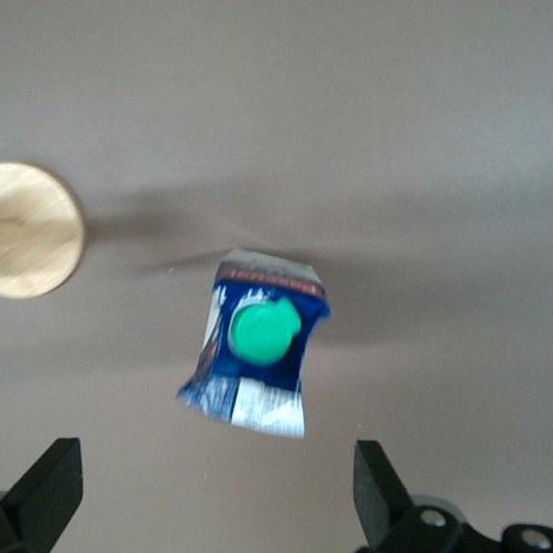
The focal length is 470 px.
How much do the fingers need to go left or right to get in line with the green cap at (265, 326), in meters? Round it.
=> right by 0.02 meters
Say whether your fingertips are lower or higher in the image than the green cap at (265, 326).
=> lower
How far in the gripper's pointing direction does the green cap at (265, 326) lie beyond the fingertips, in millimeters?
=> 76 millimeters
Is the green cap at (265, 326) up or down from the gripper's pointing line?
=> up
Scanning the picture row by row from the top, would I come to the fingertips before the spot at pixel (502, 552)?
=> yes
